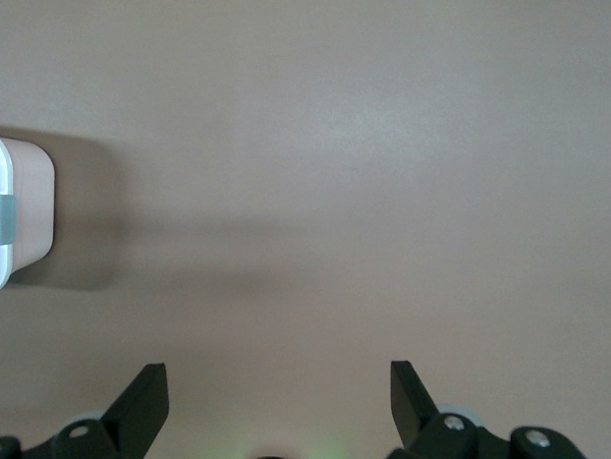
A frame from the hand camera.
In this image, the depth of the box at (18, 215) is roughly 50.6 centimetres.
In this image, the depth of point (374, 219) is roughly 62.9 centimetres.
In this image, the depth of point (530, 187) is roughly 62.0 centimetres.
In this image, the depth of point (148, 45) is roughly 58.6 centimetres.
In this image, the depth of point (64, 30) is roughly 58.3 centimetres.
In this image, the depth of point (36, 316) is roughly 65.3 centimetres.
